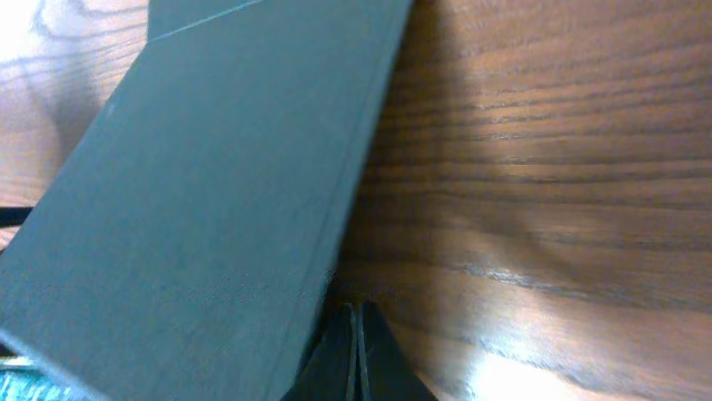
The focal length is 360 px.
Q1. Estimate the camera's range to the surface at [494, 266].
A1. 12.2 centimetres

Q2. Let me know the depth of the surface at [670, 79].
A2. 9.9 centimetres

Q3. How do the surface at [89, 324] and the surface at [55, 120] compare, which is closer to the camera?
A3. The surface at [89, 324]

